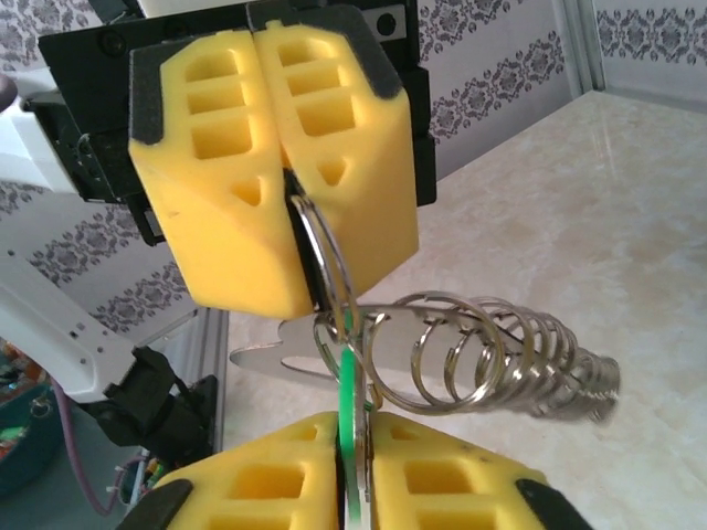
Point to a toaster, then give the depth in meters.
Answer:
No toaster in this image.
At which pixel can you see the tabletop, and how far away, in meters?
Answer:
<597, 188>, 0.53 m
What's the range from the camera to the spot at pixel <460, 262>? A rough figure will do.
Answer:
0.55 m.
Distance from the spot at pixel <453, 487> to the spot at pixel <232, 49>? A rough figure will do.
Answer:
0.09 m.
